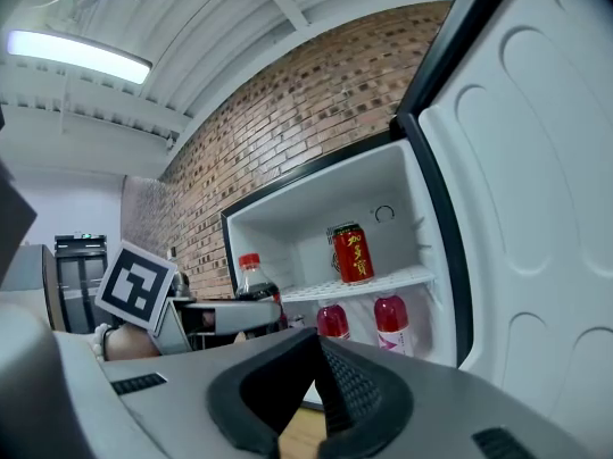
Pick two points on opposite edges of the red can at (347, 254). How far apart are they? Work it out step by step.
Physical size ≈ 5.8 cm
Edge pixels: (337, 257), (367, 249)
Size in the image = √((367 − 337)² + (257 − 249)²) = 31 px
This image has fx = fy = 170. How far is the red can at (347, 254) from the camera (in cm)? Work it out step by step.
Distance from the camera = focal length × physical size ÷ size in the image = 170 × 5.8 ÷ 31 = 31.8 cm
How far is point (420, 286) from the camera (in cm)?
36.0
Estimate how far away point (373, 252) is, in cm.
42.3
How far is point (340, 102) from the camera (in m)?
0.632
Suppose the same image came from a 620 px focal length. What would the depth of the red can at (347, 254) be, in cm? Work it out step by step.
Distance from the camera = focal length × physical size ÷ size in the image = 620 × 5.8 ÷ 31 = 116.0 cm
